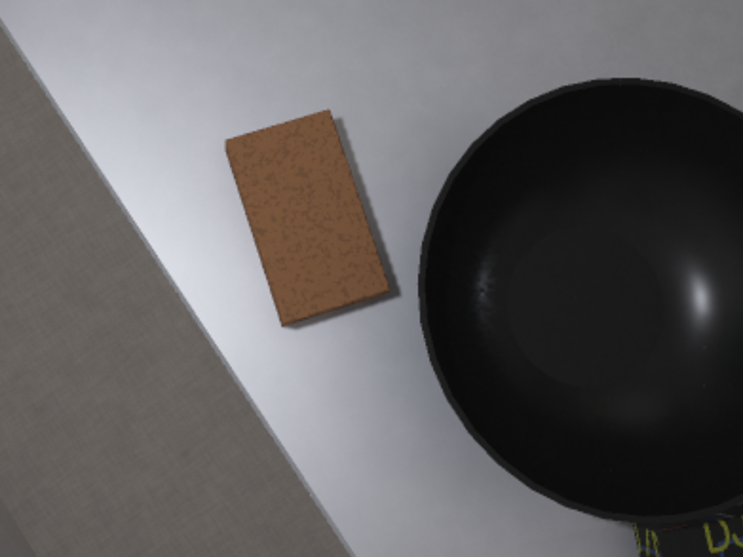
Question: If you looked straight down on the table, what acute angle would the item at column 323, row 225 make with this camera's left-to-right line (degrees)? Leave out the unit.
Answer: 71

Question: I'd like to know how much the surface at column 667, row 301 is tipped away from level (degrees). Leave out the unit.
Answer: 10

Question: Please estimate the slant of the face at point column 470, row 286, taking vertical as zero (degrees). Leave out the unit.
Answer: 51

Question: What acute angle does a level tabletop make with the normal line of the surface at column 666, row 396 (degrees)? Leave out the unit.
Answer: 54

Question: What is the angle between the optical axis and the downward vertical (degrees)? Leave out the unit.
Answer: 11

